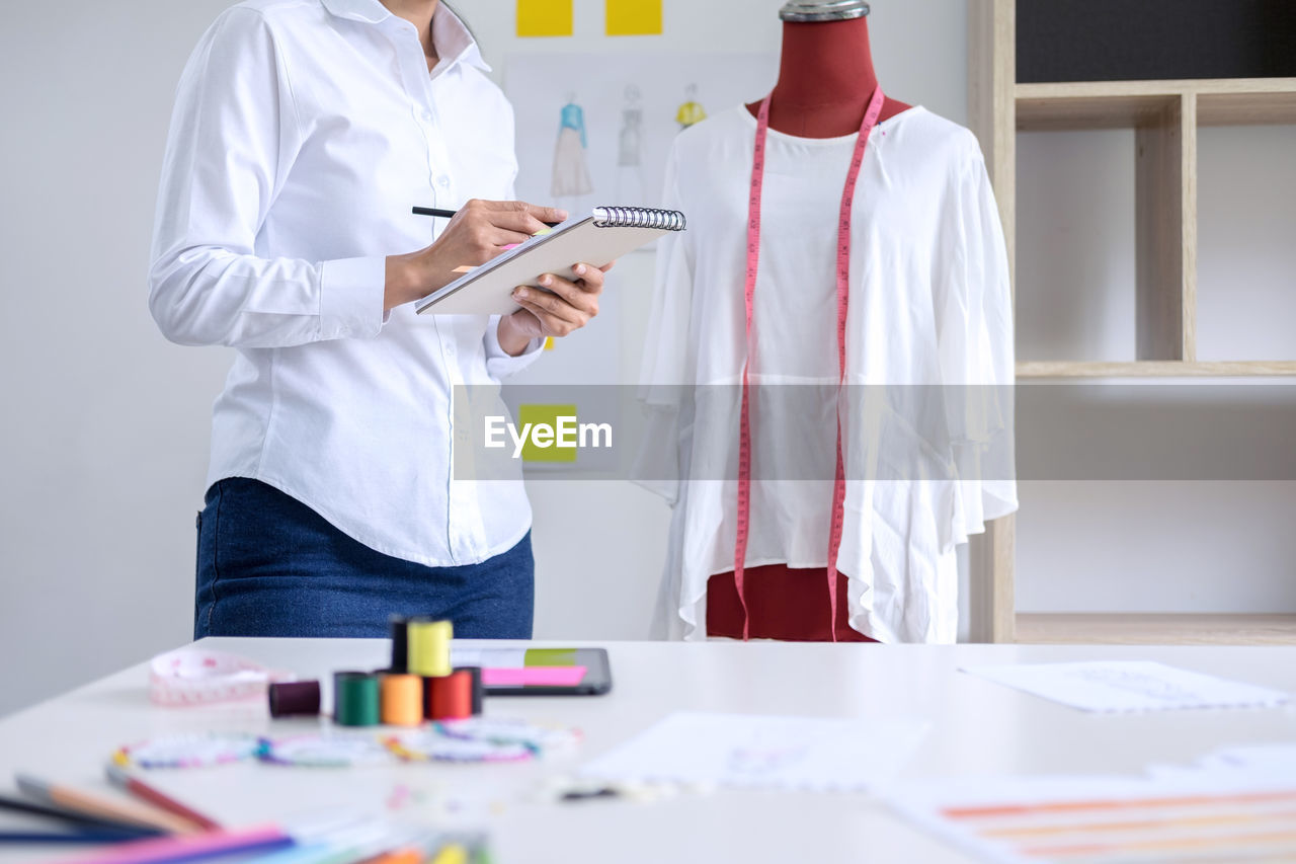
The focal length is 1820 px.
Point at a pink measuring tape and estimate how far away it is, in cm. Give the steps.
Pixel: (842, 351)
Edges: (745, 636), (878, 87)
Span in the image = sqrt((878 - 745)^2 + (636 - 87)^2) = 565 px
Physical span ≈ 73.8 cm
Distance = focal length * physical span / span in the image = 1820 * 73.8 / 565 = 237.7 cm
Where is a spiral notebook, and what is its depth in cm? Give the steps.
Pixel: (550, 257)
Edges: (417, 312), (676, 211)
Span in the image = sqrt((676 - 417)^2 + (312 - 211)^2) = 278 px
Physical span ≈ 28.3 cm
Distance = focal length * physical span / span in the image = 1820 * 28.3 / 278 = 185.3 cm
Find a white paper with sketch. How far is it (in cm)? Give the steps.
Pixel: (763, 752)
Edges: (579, 772), (919, 743)
Span in the image = sqrt((919 - 579)^2 + (772 - 743)^2) = 341 px
Physical span ≈ 25.4 cm
Distance = focal length * physical span / span in the image = 1820 * 25.4 / 341 = 135.6 cm
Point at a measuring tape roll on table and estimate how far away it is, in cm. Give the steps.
Pixel: (207, 678)
Edges: (149, 678), (295, 676)
Span in the image = sqrt((295 - 149)^2 + (678 - 676)^2) = 146 px
Physical span ≈ 12.2 cm
Distance = focal length * physical span / span in the image = 1820 * 12.2 / 146 = 152.1 cm
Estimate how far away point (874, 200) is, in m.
2.350
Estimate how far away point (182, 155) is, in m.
1.886
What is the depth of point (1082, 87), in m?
2.882
